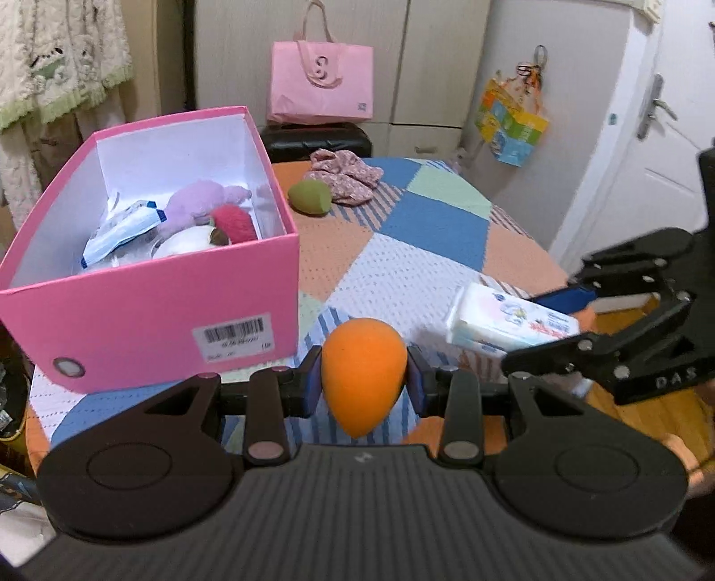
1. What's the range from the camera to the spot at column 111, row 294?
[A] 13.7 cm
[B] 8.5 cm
[A]
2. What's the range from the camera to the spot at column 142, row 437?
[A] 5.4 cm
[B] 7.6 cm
[A]
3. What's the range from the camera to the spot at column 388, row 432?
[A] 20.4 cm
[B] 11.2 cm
[A]
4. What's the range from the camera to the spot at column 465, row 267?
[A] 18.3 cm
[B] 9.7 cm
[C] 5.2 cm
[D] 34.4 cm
[D]
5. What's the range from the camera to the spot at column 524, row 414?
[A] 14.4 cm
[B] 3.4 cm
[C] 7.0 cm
[C]
